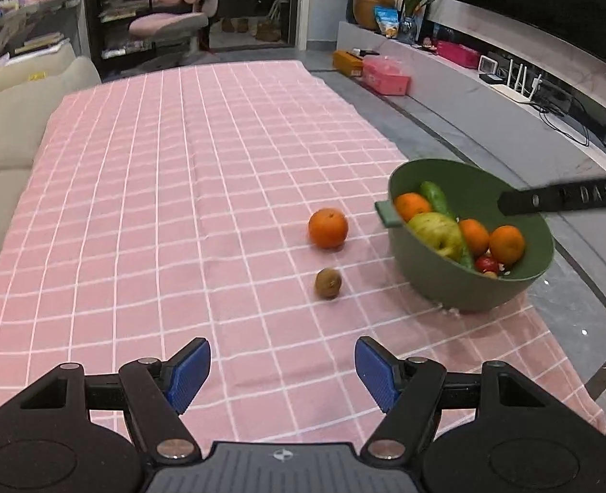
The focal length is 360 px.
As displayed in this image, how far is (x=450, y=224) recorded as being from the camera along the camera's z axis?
31.4 cm

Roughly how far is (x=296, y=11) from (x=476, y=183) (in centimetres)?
288.8

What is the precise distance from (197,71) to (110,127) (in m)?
0.375

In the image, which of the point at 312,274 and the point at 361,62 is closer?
the point at 312,274

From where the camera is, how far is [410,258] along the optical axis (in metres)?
0.310

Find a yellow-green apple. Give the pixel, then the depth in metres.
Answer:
(435, 234), 0.306 metres

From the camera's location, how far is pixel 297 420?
0.839ft

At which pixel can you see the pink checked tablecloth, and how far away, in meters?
[165,188], 0.460 meters

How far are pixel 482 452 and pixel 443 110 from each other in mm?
2076

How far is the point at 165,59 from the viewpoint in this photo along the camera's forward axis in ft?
6.780

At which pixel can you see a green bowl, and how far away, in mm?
(507, 284), 270 mm

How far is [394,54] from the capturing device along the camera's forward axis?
204.4 centimetres

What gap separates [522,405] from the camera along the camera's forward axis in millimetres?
75

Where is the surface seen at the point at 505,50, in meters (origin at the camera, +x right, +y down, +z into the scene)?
(1.108, -1.062, 1.514)

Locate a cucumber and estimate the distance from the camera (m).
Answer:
[437, 193], 0.395 m

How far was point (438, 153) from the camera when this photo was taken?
149.8 centimetres

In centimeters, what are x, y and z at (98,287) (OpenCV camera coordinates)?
(-21.0, 4.1, 32.8)

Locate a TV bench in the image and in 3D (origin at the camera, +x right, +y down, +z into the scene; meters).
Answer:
[457, 86], at (0.826, -0.851, 1.658)

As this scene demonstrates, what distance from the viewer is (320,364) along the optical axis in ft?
0.965

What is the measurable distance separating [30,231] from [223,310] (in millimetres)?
304

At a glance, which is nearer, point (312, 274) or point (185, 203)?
point (312, 274)

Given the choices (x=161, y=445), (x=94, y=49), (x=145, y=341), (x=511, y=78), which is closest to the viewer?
(x=161, y=445)

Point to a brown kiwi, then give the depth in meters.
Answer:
(327,282), 0.335 meters
